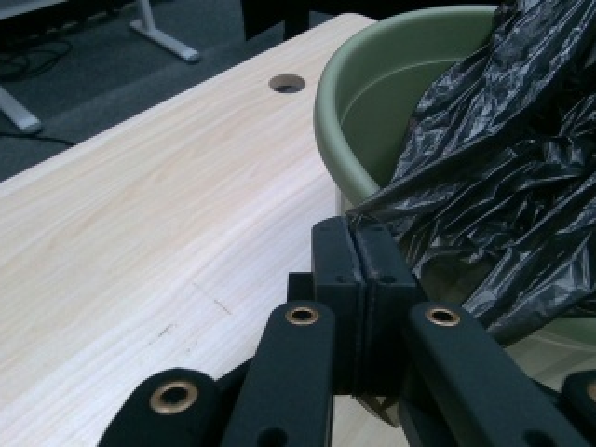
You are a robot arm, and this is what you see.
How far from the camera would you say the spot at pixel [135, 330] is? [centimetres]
Roughly 31.6 centimetres from the viewpoint.

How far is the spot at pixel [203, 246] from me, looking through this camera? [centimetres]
It's about 36.9 centimetres away.

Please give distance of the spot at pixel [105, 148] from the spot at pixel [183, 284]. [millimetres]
About 213 millimetres.

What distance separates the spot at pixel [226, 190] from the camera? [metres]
That's 0.415 metres.

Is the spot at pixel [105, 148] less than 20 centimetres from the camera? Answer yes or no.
No.

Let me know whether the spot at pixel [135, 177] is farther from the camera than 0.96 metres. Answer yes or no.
No.

